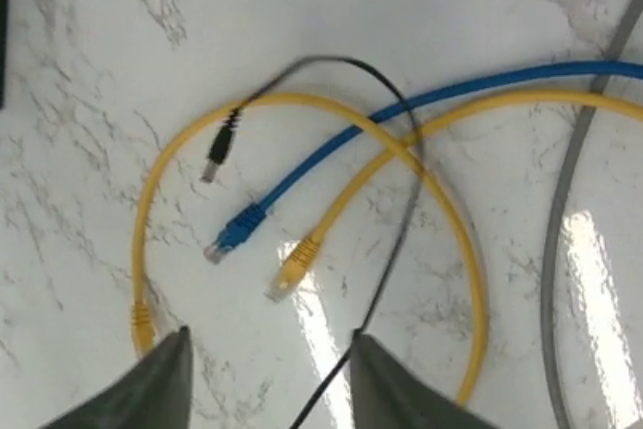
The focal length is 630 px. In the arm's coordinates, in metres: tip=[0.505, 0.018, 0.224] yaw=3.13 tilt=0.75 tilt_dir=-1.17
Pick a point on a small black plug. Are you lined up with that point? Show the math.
Small black plug: pixel (223, 157)
Going straight down, the gripper lands at: (406, 229)
Gap right in the picture ≈ -0.106 m
Gap up in the picture ≈ 0.038 m
Picture right, in the arm's axes = (cos(yaw), sin(yaw)) = (cos(3.13), sin(3.13)) = (-1.000, 0.012)
Picture up, in the arm's axes = (-sin(yaw), cos(yaw)) = (-0.012, -1.000)
Move = gap right × picture right + gap up × picture up = -0.106 × (-1.000, 0.012) + 0.038 × (-0.012, -1.000) = (0.106, -0.039) m
Goal = tip + move = (0.505, 0.018) + (0.106, -0.039) = (0.611, -0.021) m
Length of the move = √(0.106² + (-0.039)²) = 0.113 m
Lined up (within 0.02 m)? 0.113 ≥ 0.02, so no
